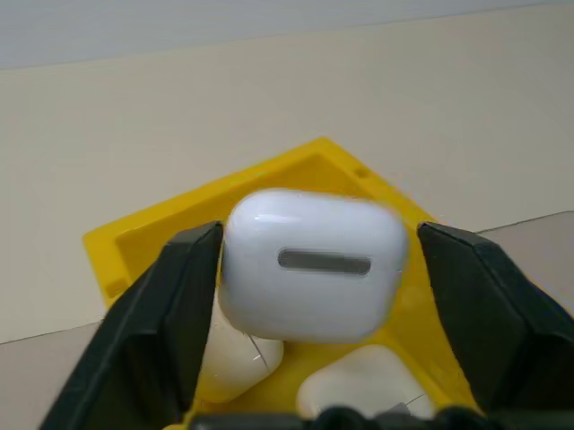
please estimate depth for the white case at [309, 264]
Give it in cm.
roughly 9.0 cm
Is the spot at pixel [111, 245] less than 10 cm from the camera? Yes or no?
no
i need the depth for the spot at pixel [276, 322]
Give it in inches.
roughly 3.7 in
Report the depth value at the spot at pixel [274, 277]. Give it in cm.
roughly 9.0 cm
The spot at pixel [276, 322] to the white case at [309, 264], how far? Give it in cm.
roughly 1.9 cm
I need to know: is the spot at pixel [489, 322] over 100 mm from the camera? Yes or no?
no
